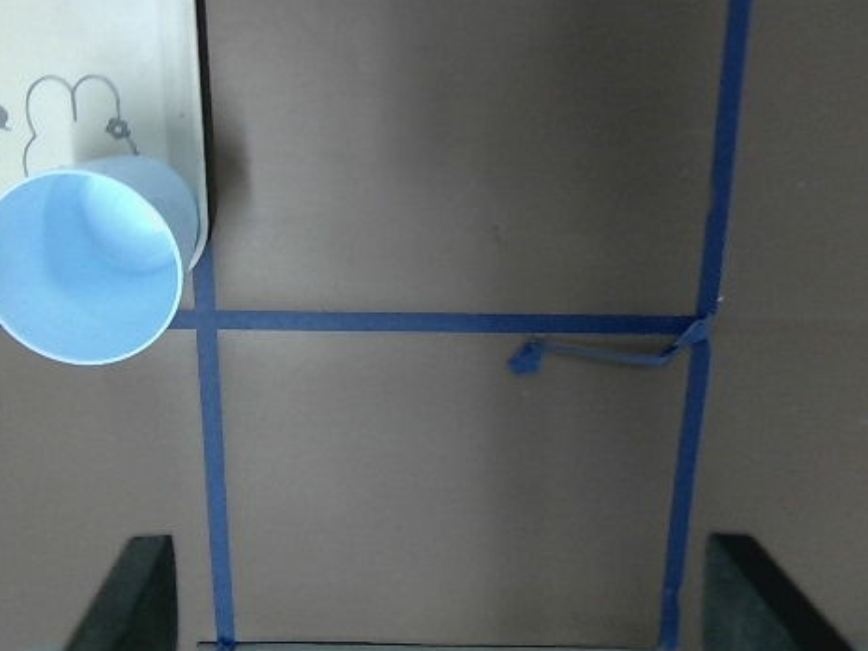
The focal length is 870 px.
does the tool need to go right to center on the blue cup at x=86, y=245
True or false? False
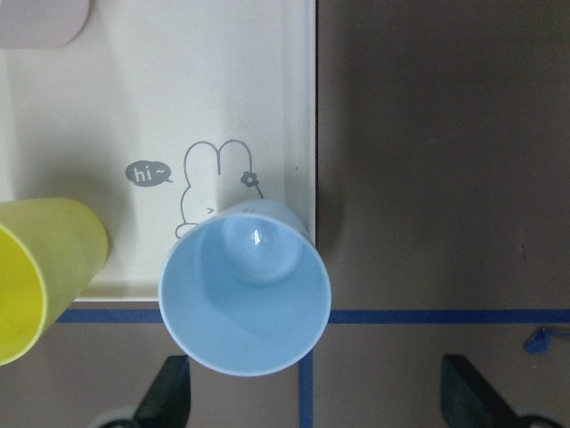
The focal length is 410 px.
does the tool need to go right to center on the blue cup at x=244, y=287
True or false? False
